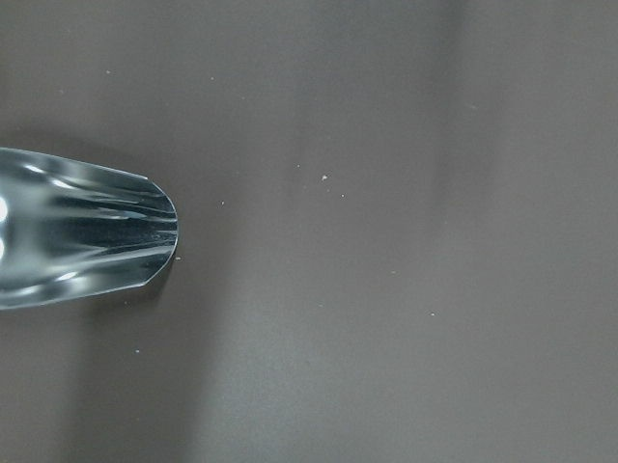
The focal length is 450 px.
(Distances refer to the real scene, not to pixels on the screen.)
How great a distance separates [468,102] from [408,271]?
4.82 inches

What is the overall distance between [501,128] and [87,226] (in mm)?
287

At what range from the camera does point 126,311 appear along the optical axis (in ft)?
1.03

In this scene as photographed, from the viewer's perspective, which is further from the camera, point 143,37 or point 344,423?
point 344,423

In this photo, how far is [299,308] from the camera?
314mm

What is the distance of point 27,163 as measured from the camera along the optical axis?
0.28 meters

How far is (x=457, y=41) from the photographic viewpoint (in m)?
0.30

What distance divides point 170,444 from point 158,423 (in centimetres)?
1.7

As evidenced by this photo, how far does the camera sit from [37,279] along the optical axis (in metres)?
0.29

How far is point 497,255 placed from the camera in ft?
1.02

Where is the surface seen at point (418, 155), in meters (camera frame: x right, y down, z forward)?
(0.074, -0.051, 0.306)

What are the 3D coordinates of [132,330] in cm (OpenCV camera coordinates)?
(-12.5, 7.1, 31.5)

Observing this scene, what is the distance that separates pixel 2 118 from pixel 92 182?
0.271 feet

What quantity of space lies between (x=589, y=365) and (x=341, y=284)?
18.7 cm

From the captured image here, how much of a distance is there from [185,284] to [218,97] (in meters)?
0.13

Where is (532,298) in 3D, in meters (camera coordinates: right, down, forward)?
(0.156, 0.048, 0.313)

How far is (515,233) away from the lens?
0.31 m

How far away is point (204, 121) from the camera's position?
30.4 centimetres

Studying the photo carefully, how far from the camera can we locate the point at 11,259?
28.8 cm
